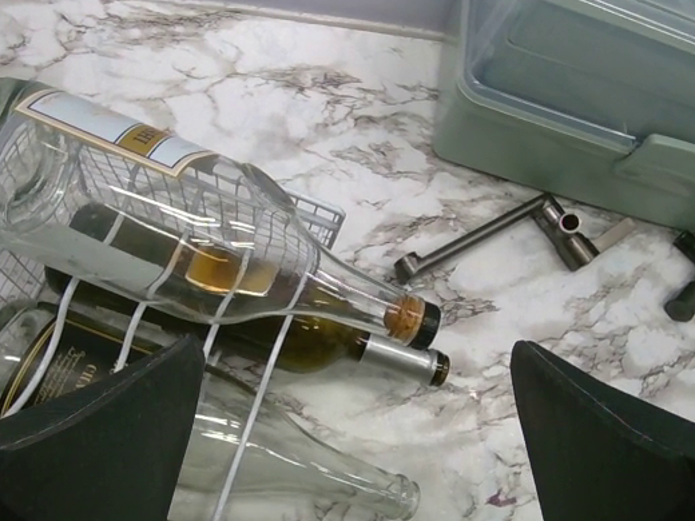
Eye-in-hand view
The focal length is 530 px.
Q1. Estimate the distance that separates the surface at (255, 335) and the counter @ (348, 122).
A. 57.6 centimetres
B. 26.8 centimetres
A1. B

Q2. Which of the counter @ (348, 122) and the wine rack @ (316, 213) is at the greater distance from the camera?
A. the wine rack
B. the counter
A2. B

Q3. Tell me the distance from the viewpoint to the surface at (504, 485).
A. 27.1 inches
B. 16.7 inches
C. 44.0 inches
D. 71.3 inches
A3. B

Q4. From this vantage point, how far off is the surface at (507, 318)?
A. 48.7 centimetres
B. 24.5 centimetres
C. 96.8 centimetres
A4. A

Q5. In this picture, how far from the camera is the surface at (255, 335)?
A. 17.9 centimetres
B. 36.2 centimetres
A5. B

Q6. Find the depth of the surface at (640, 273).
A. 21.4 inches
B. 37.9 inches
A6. A

